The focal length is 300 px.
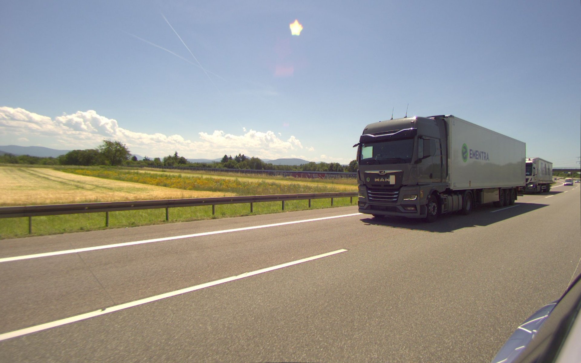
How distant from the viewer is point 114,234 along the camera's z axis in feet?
27.4

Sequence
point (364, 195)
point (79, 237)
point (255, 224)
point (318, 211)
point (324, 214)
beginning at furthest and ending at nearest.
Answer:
1. point (318, 211)
2. point (324, 214)
3. point (364, 195)
4. point (255, 224)
5. point (79, 237)

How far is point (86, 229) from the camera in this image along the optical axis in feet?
29.6

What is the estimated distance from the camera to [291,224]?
996cm

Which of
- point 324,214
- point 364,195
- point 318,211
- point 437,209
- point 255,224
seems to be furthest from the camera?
point 318,211

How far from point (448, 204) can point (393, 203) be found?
2.75 metres

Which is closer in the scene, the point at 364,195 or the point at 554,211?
the point at 364,195

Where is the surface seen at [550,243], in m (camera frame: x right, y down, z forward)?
(6.10, 1.46, 6.95)

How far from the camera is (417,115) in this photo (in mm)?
10687

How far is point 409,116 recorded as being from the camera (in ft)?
35.8

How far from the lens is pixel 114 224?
37.2 ft

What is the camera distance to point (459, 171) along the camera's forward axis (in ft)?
39.7

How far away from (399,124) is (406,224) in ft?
11.5

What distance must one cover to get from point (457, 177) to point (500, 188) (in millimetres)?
6414

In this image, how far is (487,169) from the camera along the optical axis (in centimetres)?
1457

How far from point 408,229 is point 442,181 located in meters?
3.45

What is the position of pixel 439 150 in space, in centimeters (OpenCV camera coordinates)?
(566, -98, 1112)

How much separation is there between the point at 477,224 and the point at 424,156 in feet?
9.03

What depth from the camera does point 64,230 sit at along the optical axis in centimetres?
883

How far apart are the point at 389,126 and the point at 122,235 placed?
948 cm

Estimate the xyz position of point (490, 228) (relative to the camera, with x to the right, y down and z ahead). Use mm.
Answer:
(6156, 1482, 9094)

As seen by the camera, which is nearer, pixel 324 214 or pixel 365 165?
pixel 365 165

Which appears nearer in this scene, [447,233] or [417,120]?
[447,233]
